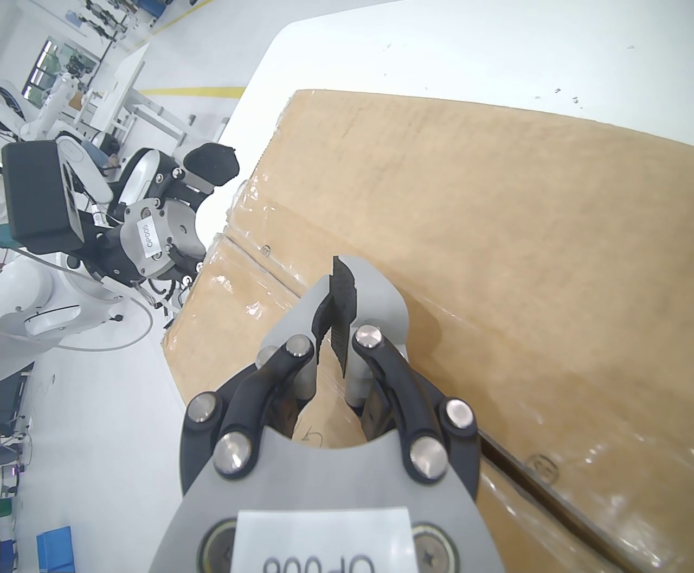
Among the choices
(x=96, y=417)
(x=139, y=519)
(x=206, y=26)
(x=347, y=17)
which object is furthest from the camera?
(x=206, y=26)

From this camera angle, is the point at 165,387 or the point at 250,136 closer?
the point at 250,136

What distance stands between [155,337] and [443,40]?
2.167 metres

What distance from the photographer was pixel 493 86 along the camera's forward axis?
0.272 m

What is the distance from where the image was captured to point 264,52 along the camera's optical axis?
1.853 meters

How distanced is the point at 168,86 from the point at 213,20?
89.0 cm

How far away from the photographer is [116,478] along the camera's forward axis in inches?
66.10

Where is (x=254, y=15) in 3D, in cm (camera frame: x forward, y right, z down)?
(215.1, -75.6, -228.2)

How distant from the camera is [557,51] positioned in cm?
24.0

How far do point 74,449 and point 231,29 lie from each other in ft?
13.996

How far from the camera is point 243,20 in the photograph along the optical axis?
2242 millimetres

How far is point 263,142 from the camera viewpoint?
0.502 meters

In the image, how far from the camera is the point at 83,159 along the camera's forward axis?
155.5 cm

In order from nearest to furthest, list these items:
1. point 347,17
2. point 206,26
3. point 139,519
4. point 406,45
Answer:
point 406,45 < point 347,17 < point 139,519 < point 206,26

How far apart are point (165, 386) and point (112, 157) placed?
3.468 metres

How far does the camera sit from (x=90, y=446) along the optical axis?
2002 mm

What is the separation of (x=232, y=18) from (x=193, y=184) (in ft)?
11.035

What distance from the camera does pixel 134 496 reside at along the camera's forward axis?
1516 mm

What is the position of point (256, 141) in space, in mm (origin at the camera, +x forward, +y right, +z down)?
(519, -169, -265)

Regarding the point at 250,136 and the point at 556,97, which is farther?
the point at 250,136

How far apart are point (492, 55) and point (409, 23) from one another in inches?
6.37

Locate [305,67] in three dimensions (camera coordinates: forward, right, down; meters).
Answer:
(0.484, -0.065, -0.396)

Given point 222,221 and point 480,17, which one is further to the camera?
point 222,221
